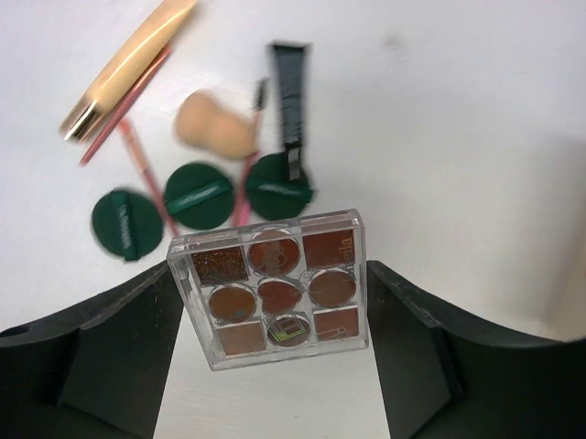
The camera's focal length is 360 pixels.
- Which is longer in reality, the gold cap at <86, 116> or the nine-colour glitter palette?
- the nine-colour glitter palette
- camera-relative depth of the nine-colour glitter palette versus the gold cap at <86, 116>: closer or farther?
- closer
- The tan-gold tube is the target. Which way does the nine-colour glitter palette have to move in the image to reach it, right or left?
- left
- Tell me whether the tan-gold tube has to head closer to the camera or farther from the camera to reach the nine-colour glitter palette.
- closer
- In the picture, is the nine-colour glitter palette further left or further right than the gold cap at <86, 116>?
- right
